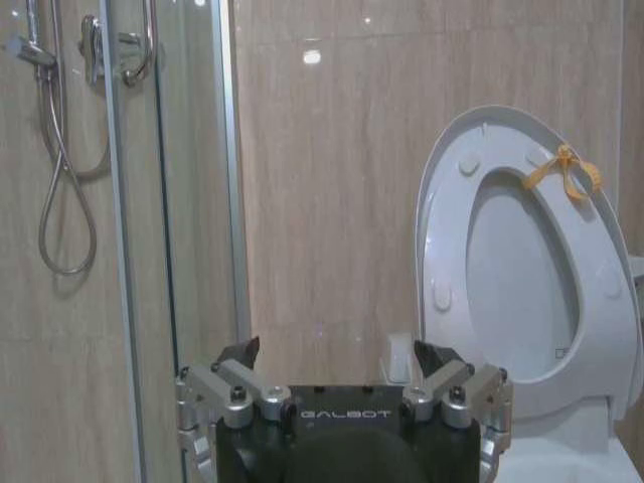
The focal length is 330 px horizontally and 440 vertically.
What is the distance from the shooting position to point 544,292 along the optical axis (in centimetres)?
64.0

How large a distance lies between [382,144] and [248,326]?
1.831ft

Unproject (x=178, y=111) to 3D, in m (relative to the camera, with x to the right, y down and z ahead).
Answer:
(-0.297, -0.205, 0.652)

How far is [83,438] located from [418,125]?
1.200 meters

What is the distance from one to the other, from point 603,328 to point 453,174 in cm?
32.8

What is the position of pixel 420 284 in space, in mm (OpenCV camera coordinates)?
(176, 53, 607)

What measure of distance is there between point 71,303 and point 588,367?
1270mm

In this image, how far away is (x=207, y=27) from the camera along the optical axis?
0.864m

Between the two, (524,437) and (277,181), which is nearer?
(524,437)

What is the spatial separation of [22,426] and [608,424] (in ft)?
4.776

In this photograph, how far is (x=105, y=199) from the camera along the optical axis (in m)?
0.930

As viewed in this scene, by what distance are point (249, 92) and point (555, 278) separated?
0.824 metres

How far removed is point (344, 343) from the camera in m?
0.955

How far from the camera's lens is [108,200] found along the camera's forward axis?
0.927m

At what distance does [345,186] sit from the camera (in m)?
0.937

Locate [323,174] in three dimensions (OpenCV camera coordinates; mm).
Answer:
(-7, -156, 938)

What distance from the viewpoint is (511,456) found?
23.82 inches

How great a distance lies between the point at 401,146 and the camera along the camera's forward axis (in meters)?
0.926

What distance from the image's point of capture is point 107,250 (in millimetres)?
939

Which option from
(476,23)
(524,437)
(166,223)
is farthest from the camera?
(476,23)

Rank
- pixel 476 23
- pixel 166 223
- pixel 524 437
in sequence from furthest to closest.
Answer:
pixel 476 23 → pixel 524 437 → pixel 166 223

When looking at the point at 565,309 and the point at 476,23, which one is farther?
the point at 476,23
